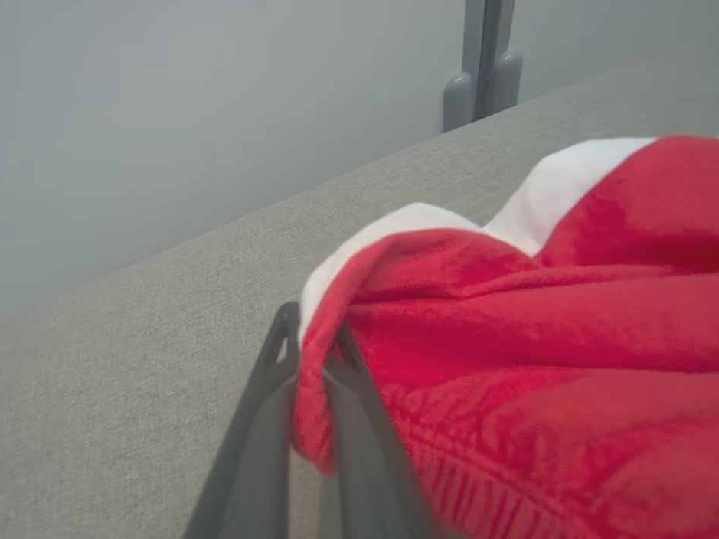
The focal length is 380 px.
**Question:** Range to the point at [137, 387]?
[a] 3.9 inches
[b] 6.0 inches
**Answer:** [b]

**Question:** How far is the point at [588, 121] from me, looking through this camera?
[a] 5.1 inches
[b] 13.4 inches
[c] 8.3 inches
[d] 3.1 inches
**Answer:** [c]

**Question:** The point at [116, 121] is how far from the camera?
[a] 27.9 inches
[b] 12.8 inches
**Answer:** [b]

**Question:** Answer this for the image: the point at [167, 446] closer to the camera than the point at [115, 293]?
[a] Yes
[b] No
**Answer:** [a]

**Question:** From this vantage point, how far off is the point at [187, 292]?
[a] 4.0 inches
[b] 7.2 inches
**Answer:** [b]

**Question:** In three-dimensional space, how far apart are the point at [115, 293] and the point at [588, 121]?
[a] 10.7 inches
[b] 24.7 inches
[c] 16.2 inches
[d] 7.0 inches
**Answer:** [a]

